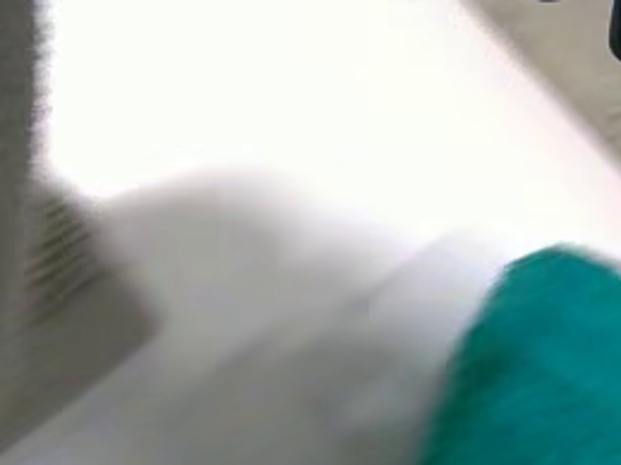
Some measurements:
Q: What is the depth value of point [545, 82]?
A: 0.553 meters
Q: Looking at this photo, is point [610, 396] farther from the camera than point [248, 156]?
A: no
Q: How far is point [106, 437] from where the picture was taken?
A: 0.163 meters
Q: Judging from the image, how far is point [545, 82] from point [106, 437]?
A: 0.443 meters
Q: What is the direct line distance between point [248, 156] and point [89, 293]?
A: 0.087 meters
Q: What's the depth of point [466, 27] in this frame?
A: 0.518 meters
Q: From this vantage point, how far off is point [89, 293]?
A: 0.185 meters
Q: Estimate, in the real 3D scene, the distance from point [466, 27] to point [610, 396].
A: 0.352 meters
